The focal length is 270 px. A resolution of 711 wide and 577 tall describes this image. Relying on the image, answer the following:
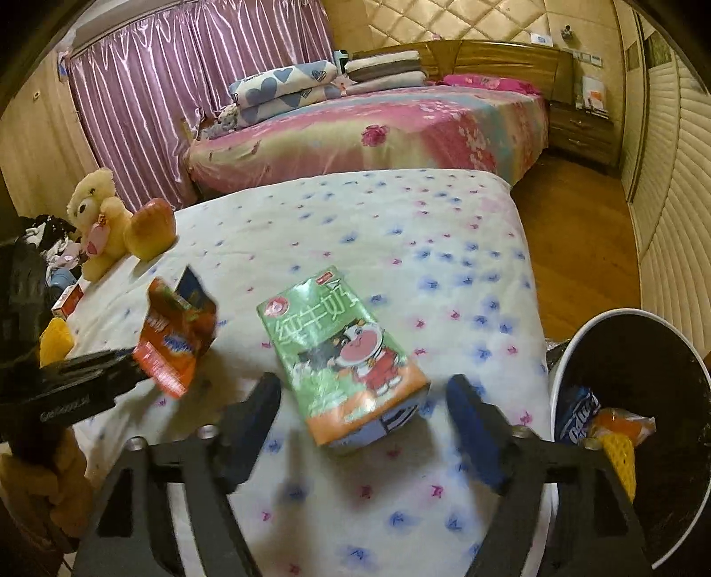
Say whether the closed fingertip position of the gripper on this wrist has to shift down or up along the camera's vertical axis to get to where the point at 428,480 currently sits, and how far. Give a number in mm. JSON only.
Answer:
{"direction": "down", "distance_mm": 38}

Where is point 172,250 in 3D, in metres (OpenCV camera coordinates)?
(-0.262, -0.076, 0.310)

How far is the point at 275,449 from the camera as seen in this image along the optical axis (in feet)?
0.386

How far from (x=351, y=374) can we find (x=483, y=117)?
87.5cm

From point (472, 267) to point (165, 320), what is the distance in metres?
0.195

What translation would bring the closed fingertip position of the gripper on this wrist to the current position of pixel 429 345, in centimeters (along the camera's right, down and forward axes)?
(3.4, -1.6, 1.0)

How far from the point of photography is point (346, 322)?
0.117m

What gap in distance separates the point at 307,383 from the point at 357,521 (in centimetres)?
6.5

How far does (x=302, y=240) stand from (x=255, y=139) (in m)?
0.922

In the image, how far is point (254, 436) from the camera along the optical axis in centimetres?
7.8

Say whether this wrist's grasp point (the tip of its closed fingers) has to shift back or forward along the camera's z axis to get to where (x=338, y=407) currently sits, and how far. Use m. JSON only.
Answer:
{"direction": "back", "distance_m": 0.034}

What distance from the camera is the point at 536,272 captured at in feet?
2.578

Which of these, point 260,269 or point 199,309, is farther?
point 260,269

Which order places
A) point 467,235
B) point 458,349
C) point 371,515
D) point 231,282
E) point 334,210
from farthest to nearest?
point 334,210 → point 231,282 → point 467,235 → point 458,349 → point 371,515

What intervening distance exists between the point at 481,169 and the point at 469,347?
2.302 feet

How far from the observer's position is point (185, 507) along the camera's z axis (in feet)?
0.312

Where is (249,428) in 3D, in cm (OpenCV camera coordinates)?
(-3.5, 3.9, 7.5)

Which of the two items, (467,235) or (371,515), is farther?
(467,235)

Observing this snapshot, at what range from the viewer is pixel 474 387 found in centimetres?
11.9

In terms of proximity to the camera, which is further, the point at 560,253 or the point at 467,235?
the point at 560,253

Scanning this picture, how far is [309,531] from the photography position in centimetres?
8.7

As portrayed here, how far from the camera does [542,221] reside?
3.123 ft

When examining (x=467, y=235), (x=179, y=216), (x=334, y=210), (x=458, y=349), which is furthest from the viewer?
(x=179, y=216)

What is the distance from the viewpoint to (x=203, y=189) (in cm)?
140.1

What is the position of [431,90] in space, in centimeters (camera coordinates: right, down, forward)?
(35.3, -108.4, 103.8)

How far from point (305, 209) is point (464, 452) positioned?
0.267m

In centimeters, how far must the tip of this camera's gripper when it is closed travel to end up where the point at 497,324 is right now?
7.9
